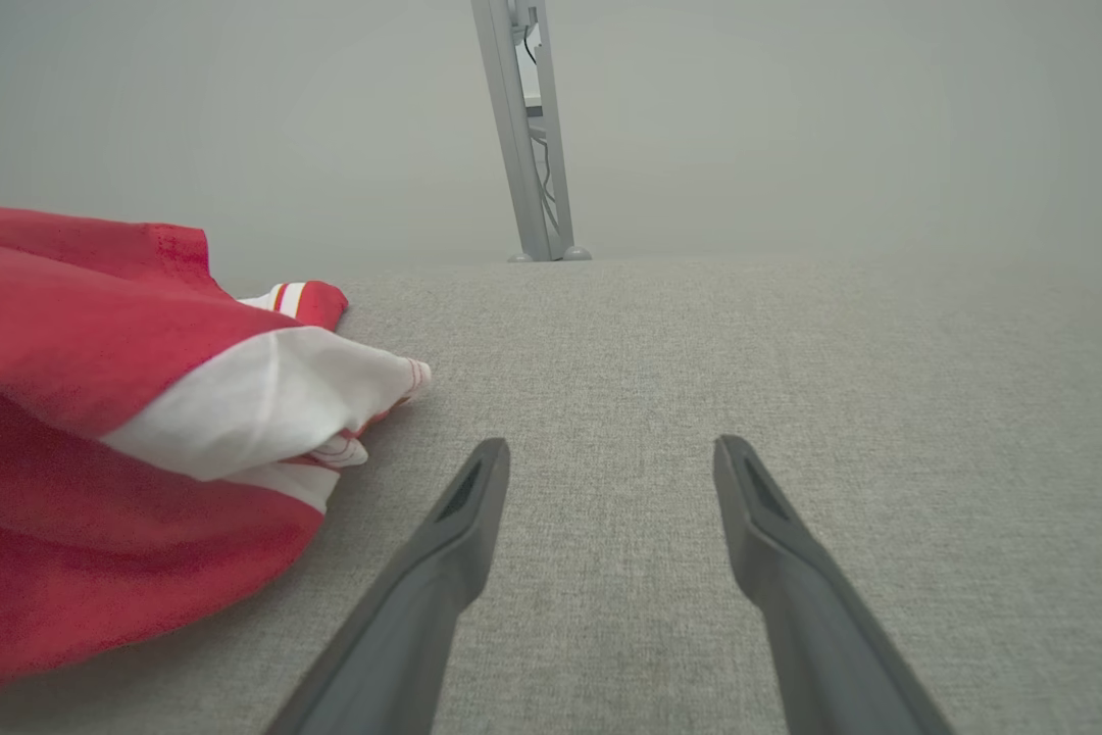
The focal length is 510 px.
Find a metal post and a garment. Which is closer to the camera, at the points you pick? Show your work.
Metal post: at (522, 132), depth ≈ 57.7 cm
Garment: at (105, 307), depth ≈ 10.4 cm
Compare the depths: 10.4 < 57.7
Closer to the camera: garment
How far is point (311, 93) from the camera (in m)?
0.552
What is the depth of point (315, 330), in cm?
15.1
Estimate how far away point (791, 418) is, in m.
0.213
